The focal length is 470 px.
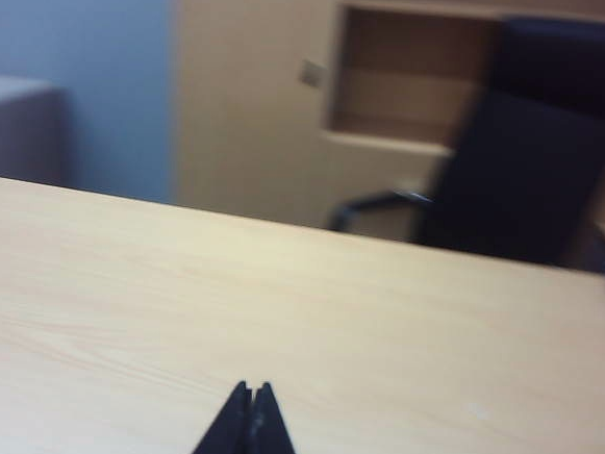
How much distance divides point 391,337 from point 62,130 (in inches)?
85.03

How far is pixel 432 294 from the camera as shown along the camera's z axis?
78.6 cm

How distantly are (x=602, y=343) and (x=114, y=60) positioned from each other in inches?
81.61

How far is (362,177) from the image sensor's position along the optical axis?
1.579 m

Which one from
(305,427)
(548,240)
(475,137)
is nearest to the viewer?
(305,427)

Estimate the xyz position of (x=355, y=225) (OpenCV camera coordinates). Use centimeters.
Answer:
(18.5, -0.6, 164.9)

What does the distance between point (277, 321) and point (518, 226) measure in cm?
81.5

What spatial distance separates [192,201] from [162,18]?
0.814 meters

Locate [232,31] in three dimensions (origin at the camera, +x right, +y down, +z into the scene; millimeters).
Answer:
(-216, -603, 1455)

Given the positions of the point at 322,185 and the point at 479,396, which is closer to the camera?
the point at 479,396

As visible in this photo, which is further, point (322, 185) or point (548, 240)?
point (322, 185)

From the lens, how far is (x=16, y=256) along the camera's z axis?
0.787 meters

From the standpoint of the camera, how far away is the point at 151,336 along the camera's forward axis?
635 millimetres

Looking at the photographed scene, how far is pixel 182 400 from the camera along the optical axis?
1.786 feet

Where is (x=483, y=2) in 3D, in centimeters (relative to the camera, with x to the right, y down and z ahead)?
(63.7, -79.0, 166.4)

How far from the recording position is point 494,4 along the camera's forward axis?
1.660 meters

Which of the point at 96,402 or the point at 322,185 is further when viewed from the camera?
the point at 322,185

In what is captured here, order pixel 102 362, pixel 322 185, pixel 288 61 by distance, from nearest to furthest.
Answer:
pixel 102 362 < pixel 288 61 < pixel 322 185

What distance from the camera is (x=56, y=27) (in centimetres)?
205.2

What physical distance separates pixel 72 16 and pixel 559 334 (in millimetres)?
2171

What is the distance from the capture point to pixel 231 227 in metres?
0.944

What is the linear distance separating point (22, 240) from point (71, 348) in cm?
33.4

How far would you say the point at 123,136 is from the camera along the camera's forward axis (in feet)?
7.306
